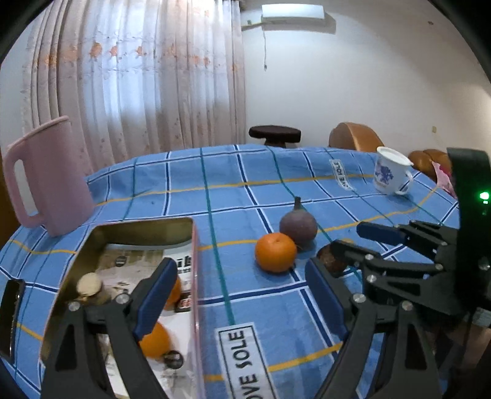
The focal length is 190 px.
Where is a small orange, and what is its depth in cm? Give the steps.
Location: (275, 248)
Edges: (276, 232), (276, 272)
Apparent span = 272 - 232 = 40 px
Physical span ≈ 4.3 cm
Depth = focal length * physical span / apparent span = 190 * 4.3 / 40 = 20.4 cm
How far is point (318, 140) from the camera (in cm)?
225.2
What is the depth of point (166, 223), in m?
0.215
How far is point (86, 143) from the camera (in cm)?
68.5
